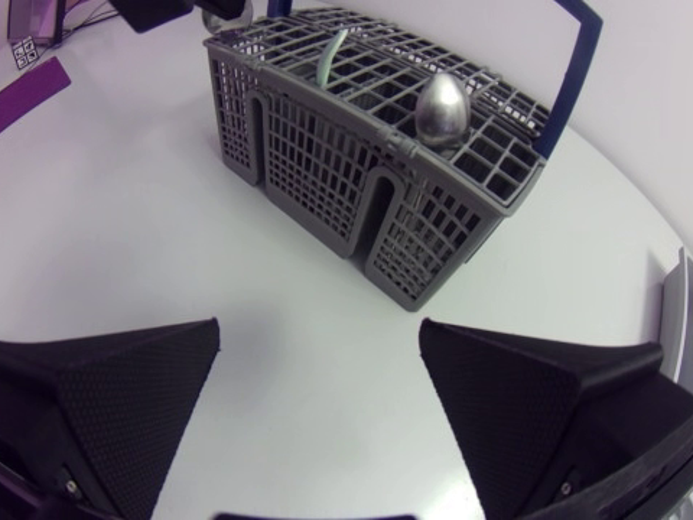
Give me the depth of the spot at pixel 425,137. Maybe 5.3 inches.
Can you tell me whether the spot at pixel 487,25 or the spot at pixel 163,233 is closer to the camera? Should be the spot at pixel 163,233.
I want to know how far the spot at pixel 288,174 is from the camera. Somewhere near 8.5 inches.
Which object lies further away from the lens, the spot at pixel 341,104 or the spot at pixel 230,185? The spot at pixel 230,185 lies farther out.
